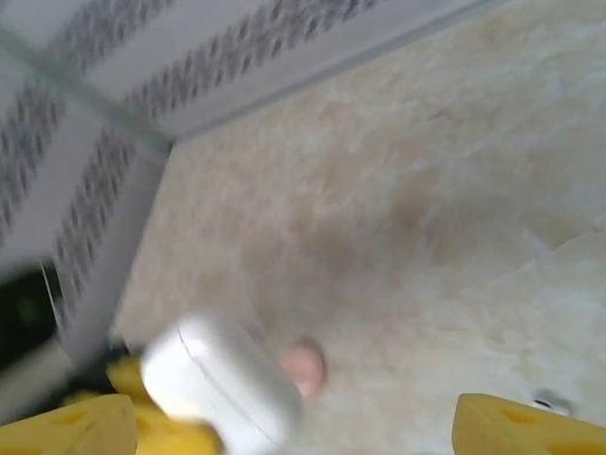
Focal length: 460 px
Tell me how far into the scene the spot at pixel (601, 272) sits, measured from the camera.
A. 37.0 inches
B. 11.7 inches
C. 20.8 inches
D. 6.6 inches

B. 11.7 inches

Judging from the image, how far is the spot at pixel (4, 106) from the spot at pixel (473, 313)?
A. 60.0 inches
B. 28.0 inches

B. 28.0 inches

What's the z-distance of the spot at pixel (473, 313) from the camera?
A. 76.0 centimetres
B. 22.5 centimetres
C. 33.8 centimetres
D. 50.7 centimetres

C. 33.8 centimetres

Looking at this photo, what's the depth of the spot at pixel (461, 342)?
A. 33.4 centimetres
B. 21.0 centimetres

A. 33.4 centimetres

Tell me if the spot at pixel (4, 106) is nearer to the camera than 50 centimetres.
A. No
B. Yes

A. No

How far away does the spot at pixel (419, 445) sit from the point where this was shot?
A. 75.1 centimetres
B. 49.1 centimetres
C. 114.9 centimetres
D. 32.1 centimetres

D. 32.1 centimetres

